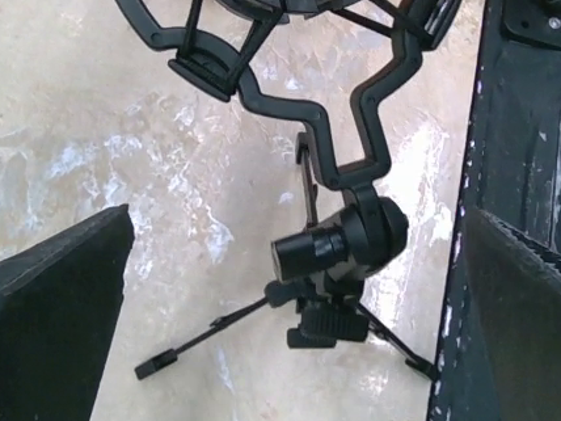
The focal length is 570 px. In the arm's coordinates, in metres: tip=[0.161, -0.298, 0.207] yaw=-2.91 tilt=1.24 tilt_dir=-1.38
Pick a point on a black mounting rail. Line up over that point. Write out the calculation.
Black mounting rail: pixel (549, 138)
Going straight down, the gripper lands at: (268, 297)
Error right in the picture ≈ 0.188 m
Error up in the picture ≈ 0.108 m
Picture right, in the arm's axes = (cos(yaw), sin(yaw)) = (cos(-2.91), sin(-2.91)) = (-0.973, -0.230)
Picture up, in the arm's axes = (-sin(yaw), cos(yaw)) = (0.230, -0.973)
Move = error right · picture right + error up · picture up = 0.188 · (-0.973, -0.230) + 0.108 · (0.230, -0.973) = (-0.158, -0.148) m
Goal = tip + move = (0.161, -0.298) + (-0.158, -0.148) = (0.003, -0.446) m
Distance to move = √((-0.158)² + (-0.148)²) = 0.216 m
Lined up before moving (within 0.02 m)? 0.216 ≥ 0.02, so no
